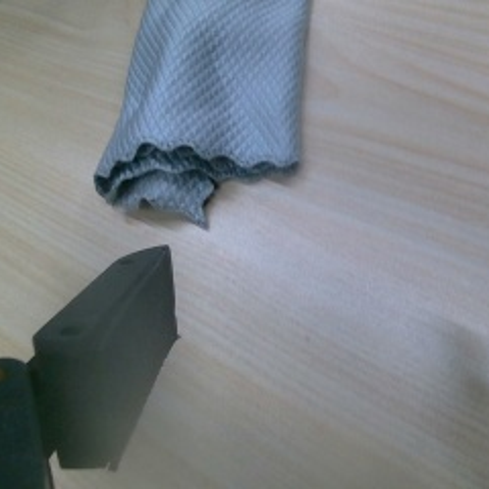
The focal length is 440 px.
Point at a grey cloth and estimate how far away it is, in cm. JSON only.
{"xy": [208, 125], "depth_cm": 14.9}
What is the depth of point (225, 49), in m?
0.164
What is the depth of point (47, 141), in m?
0.180
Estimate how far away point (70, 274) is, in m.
0.153
